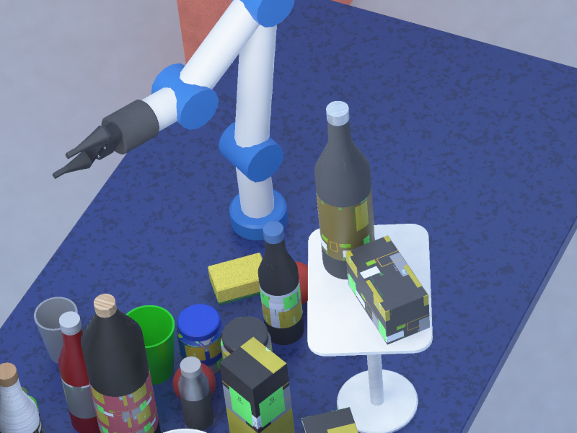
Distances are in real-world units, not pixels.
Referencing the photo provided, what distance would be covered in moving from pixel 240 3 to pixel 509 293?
623 mm

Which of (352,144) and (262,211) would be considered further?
(262,211)

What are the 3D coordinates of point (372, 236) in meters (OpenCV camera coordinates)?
(0.117, 0.028, 3.233)

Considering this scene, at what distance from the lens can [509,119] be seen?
150.72 inches

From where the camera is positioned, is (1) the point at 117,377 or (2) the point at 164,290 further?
(2) the point at 164,290

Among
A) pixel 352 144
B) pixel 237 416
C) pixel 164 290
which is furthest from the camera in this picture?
pixel 164 290

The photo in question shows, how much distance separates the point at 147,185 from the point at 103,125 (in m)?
0.47

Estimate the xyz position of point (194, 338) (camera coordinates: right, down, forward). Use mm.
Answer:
(-140, 181, 3440)

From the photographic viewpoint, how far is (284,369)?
128.47 inches

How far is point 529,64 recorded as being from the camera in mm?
3913

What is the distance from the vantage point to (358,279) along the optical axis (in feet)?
10.48

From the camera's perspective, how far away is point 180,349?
3485 mm

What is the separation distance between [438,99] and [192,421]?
2.574ft

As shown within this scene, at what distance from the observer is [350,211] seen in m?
3.16

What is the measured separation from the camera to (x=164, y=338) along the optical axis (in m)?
3.51

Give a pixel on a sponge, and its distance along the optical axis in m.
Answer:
[236, 278], 3.586 m

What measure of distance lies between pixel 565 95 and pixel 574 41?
144.7cm

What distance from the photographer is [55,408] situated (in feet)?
11.44
